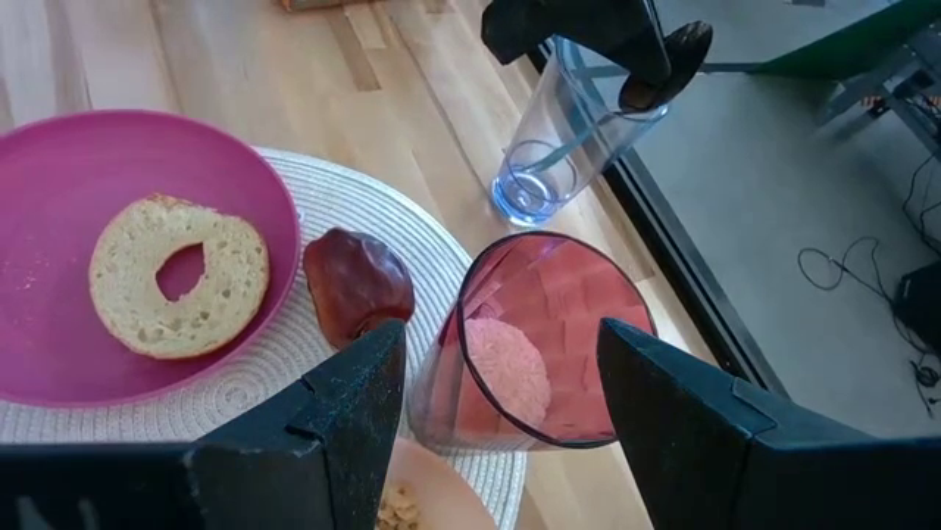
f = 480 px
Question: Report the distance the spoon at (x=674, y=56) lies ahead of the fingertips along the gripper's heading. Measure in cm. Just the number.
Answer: 18.5

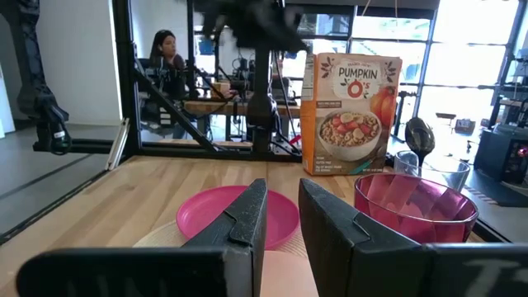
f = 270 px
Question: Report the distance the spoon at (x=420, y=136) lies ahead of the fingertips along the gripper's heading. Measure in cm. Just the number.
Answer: 27.2

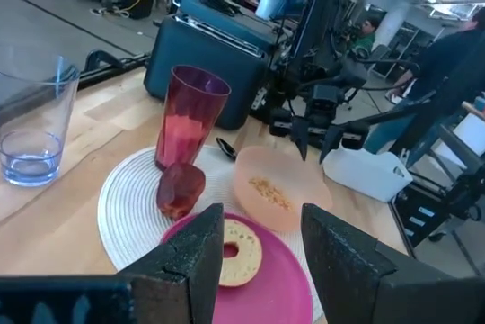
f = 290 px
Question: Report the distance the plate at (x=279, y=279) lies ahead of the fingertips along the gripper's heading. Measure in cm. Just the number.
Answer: 21.3

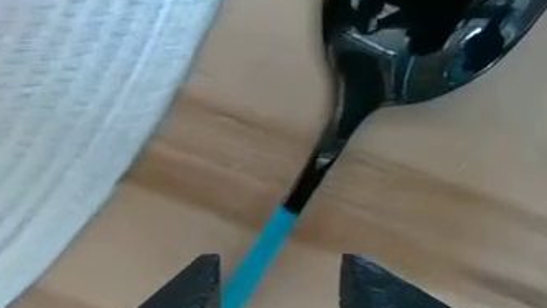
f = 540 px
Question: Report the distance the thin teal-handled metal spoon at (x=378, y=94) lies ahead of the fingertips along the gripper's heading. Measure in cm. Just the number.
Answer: 2.1

